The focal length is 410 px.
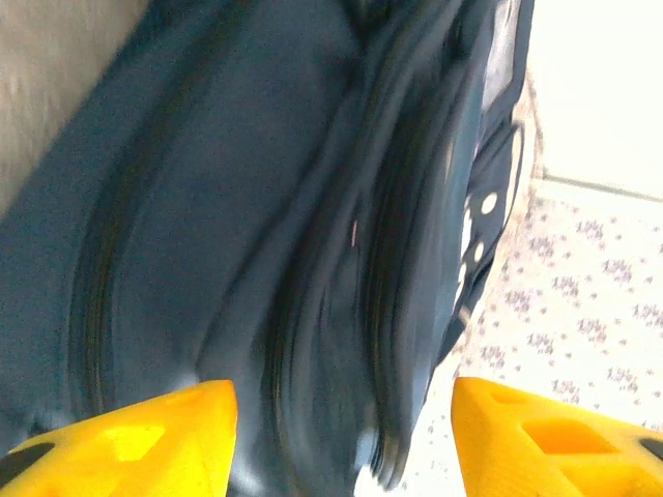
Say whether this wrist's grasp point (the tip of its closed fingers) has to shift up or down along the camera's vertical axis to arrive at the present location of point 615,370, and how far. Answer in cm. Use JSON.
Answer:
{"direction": "down", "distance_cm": 15.3}

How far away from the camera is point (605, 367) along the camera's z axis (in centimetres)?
62.8

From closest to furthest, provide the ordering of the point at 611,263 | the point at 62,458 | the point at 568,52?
the point at 62,458 → the point at 568,52 → the point at 611,263

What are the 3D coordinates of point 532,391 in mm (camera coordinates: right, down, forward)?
(336, 236, 664)

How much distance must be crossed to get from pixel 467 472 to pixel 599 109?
63.2 cm

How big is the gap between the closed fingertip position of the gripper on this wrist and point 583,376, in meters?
0.697

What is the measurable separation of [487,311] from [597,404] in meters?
0.214

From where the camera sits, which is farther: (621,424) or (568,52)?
(568,52)

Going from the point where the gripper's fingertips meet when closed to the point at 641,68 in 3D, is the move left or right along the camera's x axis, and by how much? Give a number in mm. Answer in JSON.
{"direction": "right", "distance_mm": 360}

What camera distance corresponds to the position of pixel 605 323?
64.8cm

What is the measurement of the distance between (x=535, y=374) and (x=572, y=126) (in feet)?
1.316

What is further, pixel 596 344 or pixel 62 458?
pixel 596 344

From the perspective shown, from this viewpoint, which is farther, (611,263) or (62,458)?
(611,263)

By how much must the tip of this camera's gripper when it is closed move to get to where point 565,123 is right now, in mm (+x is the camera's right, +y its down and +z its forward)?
(360, -226, 525)

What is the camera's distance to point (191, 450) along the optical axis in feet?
0.222

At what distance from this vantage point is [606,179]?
0.705m

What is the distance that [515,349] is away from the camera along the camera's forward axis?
0.698m

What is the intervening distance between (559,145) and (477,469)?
0.730m

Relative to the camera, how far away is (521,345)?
69.6 cm

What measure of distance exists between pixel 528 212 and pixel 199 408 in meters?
0.808

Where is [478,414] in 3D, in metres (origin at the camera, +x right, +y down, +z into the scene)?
(0.028, 0.031, 0.076)

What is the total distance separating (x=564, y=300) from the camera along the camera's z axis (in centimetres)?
68.8

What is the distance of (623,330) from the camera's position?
63.3 cm

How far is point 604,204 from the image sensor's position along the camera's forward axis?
0.705 meters

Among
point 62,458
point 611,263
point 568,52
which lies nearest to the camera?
point 62,458

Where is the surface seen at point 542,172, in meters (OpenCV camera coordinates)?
(0.394, -0.140, 0.745)

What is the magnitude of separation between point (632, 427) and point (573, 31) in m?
0.535
